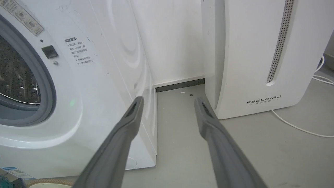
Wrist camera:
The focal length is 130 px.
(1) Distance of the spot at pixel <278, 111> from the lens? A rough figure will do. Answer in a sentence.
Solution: The depth of the spot at pixel <278, 111> is 58 cm.
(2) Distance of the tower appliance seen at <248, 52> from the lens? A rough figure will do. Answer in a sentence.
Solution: The depth of the tower appliance seen at <248, 52> is 39 cm.
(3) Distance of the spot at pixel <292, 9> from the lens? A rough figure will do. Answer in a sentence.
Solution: The depth of the spot at pixel <292, 9> is 33 cm.
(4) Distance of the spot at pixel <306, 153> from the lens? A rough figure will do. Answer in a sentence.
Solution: The depth of the spot at pixel <306, 153> is 42 cm.
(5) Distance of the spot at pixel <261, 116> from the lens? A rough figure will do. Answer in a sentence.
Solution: The depth of the spot at pixel <261, 116> is 58 cm.
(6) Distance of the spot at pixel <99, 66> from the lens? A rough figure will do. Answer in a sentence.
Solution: The depth of the spot at pixel <99, 66> is 24 cm.
